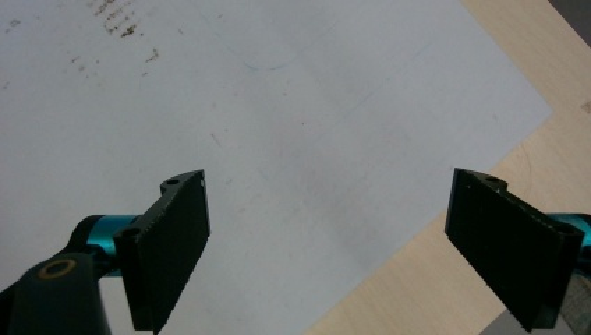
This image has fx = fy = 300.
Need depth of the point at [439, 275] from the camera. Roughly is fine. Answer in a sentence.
Along the camera's viewing axis, the point at [439, 275] is 27 cm out.

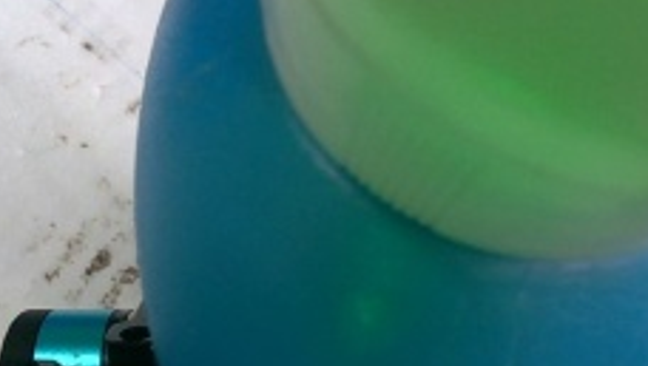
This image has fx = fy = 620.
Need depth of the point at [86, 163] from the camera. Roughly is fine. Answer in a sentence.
Along the camera's viewing axis, the point at [86, 163] is 22 cm out.

